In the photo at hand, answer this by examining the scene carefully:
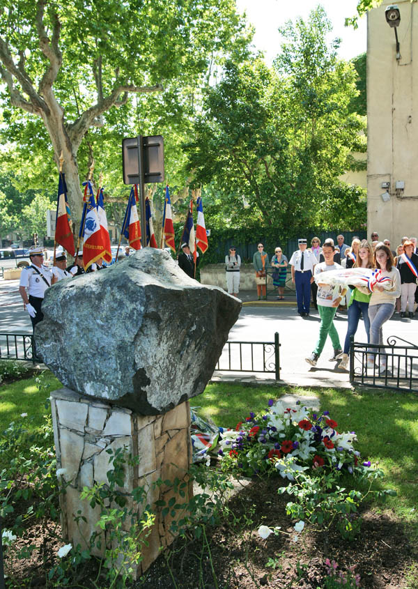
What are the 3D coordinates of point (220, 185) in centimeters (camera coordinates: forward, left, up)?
(2038, -47, 445)

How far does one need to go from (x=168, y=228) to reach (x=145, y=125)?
47.7 ft

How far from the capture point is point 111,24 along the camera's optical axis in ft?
50.8

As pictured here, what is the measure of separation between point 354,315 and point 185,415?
4.95 metres

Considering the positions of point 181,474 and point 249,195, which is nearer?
point 181,474

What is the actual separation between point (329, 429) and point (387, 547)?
3.93 feet

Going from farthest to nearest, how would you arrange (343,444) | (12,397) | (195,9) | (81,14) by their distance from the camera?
1. (195,9)
2. (81,14)
3. (12,397)
4. (343,444)

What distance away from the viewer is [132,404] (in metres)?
3.02

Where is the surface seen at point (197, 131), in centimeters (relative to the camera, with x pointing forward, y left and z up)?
(2016, 47, 660)

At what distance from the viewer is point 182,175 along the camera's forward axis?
984 inches

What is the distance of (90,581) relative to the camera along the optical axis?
3.15 meters

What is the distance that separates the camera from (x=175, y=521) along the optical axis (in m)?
3.54

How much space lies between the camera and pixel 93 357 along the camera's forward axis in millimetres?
3104

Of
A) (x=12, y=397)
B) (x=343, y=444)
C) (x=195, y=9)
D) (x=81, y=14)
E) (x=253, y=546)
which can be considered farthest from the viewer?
(x=195, y=9)

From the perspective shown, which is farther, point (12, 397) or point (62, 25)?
point (62, 25)

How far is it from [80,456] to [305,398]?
3.59 meters

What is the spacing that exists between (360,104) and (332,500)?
31.1m

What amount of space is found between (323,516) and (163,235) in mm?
7263

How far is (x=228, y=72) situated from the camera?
771 inches

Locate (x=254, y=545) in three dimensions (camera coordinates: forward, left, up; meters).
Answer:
(3.45, -0.32, -1.73)

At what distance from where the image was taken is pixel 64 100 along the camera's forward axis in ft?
73.6

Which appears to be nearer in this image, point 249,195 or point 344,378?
point 344,378

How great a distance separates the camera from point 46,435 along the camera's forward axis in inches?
158
